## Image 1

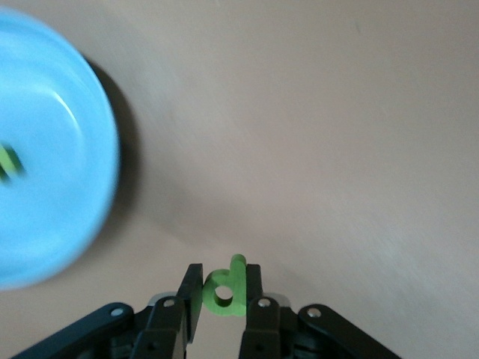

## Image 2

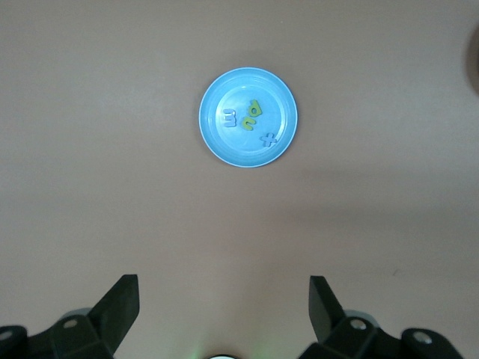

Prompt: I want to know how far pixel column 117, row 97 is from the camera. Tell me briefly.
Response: 24 in or so.

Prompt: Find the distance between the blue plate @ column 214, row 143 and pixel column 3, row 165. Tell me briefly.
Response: Looks like 19 in.

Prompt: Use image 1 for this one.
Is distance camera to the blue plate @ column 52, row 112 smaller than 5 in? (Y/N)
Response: N

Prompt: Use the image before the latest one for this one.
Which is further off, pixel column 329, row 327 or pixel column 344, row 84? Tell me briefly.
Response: pixel column 344, row 84

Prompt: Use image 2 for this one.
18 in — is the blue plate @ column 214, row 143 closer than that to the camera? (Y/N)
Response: N

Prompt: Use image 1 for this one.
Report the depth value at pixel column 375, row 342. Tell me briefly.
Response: About 4 in from the camera.

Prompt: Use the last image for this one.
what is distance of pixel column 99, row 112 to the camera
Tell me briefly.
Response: 24 in or so.

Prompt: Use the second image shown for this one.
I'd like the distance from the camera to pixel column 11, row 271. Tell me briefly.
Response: Depth: 27 in.

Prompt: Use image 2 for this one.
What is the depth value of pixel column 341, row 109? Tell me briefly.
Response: Roughly 24 in.

